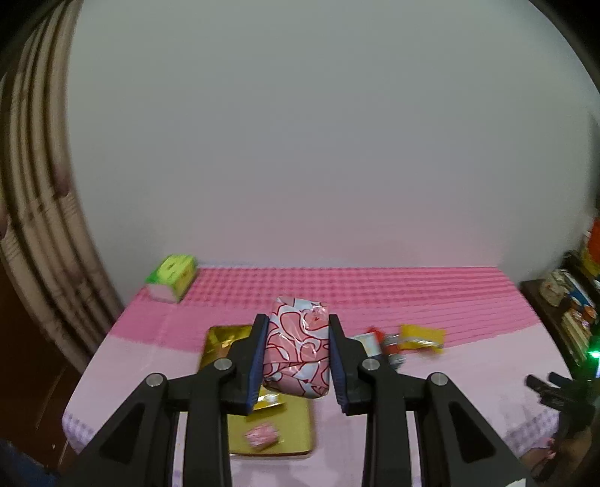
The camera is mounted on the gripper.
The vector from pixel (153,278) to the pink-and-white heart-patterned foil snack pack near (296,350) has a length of 21.4in.
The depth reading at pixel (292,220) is 22.8in.
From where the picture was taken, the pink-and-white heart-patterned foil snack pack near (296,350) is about 4.0in away.
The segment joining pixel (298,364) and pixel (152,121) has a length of 25.8in.
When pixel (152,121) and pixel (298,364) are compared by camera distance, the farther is pixel (152,121).
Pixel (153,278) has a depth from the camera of 20.0in.
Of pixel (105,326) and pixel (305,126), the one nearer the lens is pixel (305,126).
